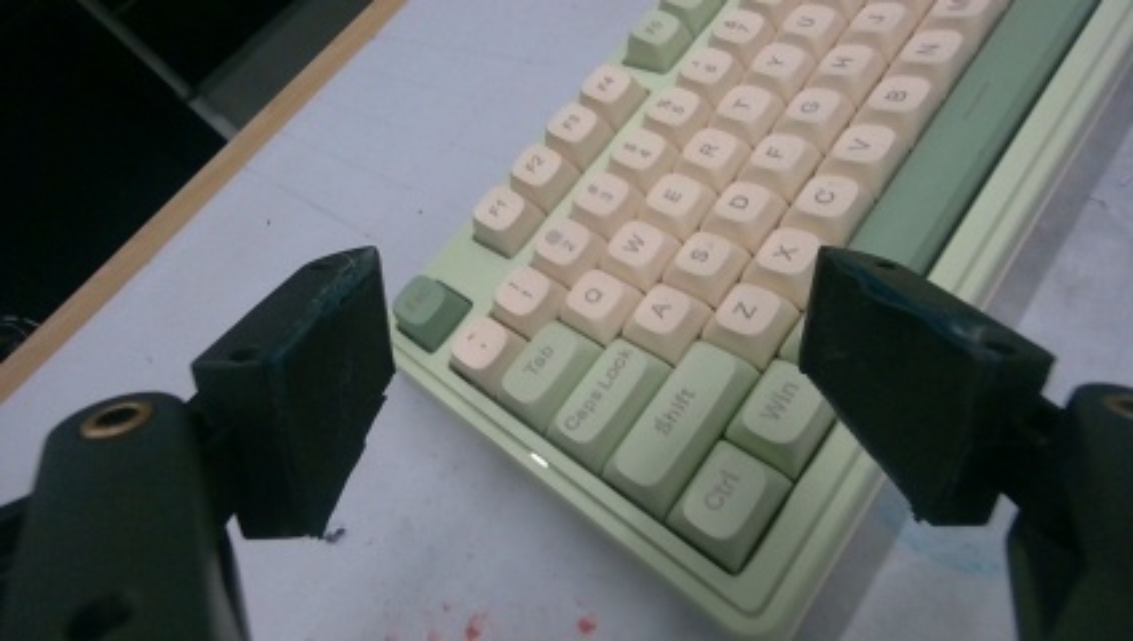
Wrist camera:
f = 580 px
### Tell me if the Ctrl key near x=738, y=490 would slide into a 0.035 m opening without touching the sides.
Yep.

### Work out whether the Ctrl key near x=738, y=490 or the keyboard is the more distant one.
keyboard

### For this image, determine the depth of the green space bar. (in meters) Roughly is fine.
0.14

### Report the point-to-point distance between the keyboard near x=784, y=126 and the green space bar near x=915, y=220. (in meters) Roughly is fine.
0.05

